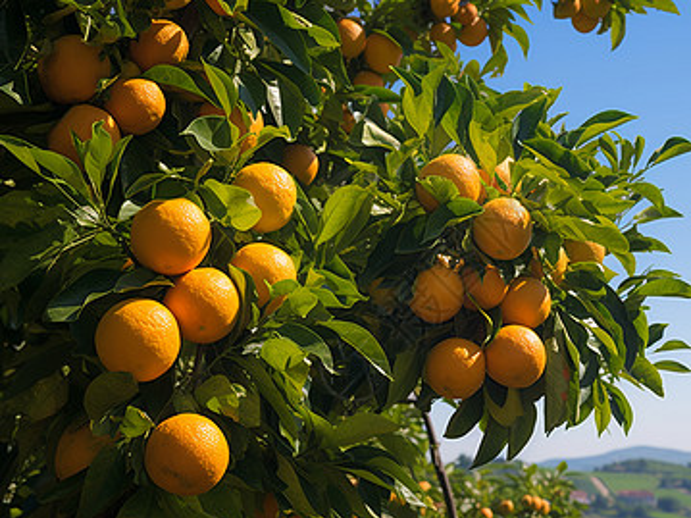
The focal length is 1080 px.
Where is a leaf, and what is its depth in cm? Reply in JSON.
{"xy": [360, 343], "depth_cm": 101.7}
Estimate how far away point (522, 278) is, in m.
1.123
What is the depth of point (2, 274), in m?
0.965
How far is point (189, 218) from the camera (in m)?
0.954
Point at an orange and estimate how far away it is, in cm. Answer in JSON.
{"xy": [139, 339], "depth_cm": 92.2}
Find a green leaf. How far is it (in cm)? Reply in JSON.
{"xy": [108, 393], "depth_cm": 96.2}
